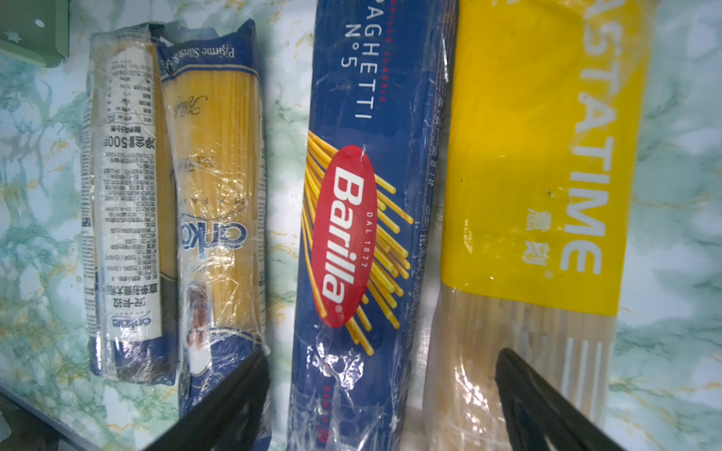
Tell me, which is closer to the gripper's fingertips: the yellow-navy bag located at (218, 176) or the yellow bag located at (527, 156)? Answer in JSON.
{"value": "yellow bag"}
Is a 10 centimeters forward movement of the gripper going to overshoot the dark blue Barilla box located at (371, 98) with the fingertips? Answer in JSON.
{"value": true}
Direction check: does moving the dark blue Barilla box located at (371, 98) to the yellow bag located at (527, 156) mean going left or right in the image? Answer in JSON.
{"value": "right"}
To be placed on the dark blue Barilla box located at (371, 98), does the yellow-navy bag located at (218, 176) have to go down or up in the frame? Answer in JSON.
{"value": "up"}
